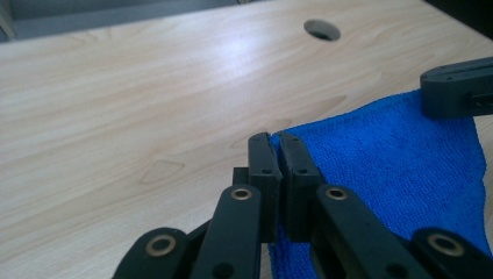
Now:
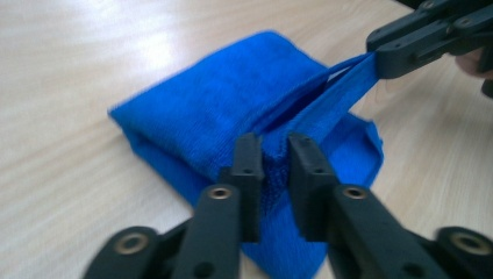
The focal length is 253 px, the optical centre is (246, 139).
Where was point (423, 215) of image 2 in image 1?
out of view
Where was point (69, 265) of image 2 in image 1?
out of view
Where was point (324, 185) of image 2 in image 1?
on the gripper
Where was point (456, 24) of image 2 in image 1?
out of view
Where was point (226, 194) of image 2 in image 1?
on the gripper
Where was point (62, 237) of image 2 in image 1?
out of view
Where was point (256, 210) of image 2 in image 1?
on the gripper
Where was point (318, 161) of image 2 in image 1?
on the gripper
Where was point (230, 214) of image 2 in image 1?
on the gripper
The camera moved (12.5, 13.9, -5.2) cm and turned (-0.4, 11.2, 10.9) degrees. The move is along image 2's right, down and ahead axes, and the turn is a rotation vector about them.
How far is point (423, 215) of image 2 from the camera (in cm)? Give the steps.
Match in image 1: out of view, so can't triangulate
Depth by eye: about 17.2 cm
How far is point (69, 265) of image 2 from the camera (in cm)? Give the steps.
Match in image 1: out of view, so can't triangulate
Depth by eye: about 11.8 cm
